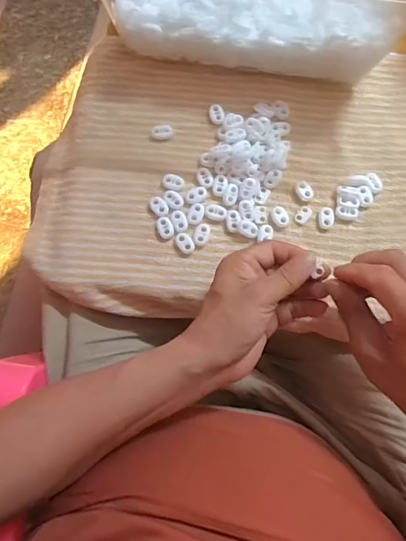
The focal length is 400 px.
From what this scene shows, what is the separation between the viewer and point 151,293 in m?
0.400

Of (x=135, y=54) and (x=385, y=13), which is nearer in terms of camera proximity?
(x=385, y=13)

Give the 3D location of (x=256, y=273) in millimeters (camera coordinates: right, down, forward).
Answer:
(47, 2, 350)

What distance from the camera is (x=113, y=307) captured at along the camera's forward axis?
41.2 cm

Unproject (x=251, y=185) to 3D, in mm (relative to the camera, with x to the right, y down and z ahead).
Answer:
(48, -85, 399)

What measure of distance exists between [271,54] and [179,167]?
0.469 ft

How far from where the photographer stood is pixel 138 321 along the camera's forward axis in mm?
435

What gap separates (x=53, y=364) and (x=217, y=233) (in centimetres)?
21.6

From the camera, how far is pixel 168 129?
41.7 centimetres

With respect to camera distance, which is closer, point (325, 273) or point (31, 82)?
point (325, 273)

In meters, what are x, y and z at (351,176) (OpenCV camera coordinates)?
(0.151, -0.096, 0.403)

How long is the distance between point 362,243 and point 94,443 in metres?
0.299

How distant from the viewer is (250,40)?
1.221 feet

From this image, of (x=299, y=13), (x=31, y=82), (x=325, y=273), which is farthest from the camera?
(x=31, y=82)

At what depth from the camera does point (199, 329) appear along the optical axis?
31.9 cm

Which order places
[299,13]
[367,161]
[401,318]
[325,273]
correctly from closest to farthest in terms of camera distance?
[401,318]
[325,273]
[299,13]
[367,161]

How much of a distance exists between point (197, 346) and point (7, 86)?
98.8 cm

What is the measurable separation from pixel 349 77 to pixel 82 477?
44.2 centimetres

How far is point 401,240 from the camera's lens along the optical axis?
1.303 feet

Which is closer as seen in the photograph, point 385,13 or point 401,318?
point 401,318

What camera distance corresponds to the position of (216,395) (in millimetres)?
423

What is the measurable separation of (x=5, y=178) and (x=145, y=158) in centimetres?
67.9

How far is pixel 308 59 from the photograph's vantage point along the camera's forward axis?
37.9 cm
